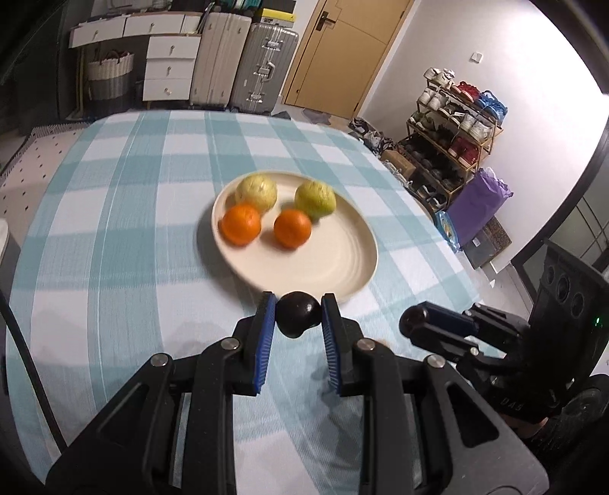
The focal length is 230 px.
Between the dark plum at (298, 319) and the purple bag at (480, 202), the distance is 174 centimetres.
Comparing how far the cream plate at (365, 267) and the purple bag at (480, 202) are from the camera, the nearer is the cream plate.
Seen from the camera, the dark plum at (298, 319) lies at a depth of 12 centimetres.
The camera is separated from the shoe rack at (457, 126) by 129 centimetres.
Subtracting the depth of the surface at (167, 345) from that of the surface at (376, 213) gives 25 centimetres.
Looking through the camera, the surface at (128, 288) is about 19 centimetres away.
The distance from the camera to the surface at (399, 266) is 35 centimetres.
